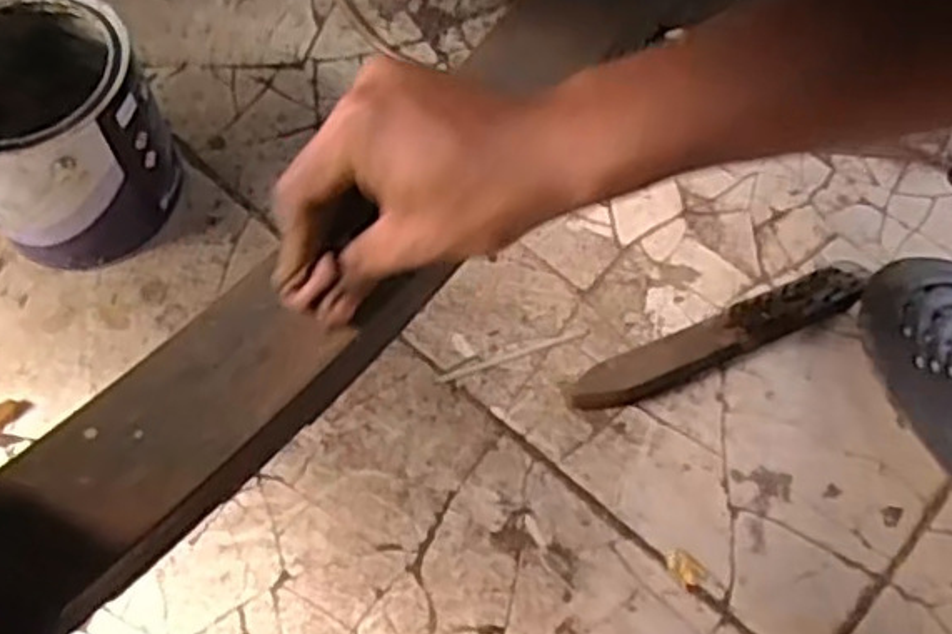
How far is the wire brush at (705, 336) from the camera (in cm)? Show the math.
Edge pixels: (569, 404), (867, 274)
True size across the line of sight ≈ 23.0 cm
Size in pixels = sqrt((867 - 569)^2 + (404 - 274)^2) = 325 px
Focal length ≈ 980 px
Distance = focal length * true size / size in pixels = 980 * 23.0 / 325 = 69.4 cm
